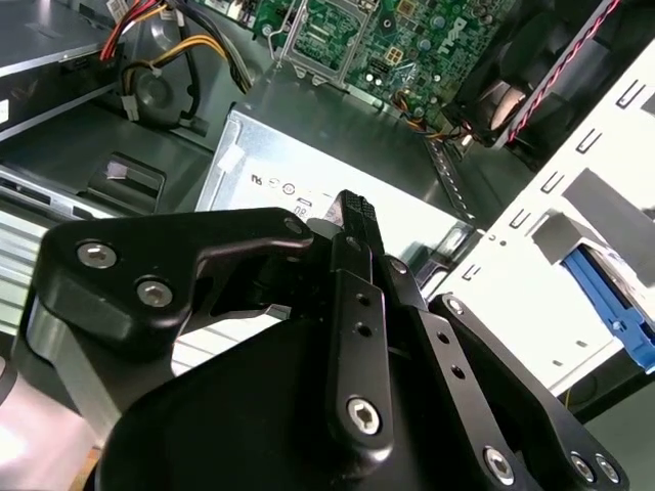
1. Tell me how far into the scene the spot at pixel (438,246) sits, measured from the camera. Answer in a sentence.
It's about 8.8 in away.
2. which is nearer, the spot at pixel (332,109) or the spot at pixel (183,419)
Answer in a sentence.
It looks like the spot at pixel (183,419) is nearer.
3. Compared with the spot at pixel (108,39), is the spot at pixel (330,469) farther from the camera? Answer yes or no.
No
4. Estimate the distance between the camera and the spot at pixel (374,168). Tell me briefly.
8.5 in or so.
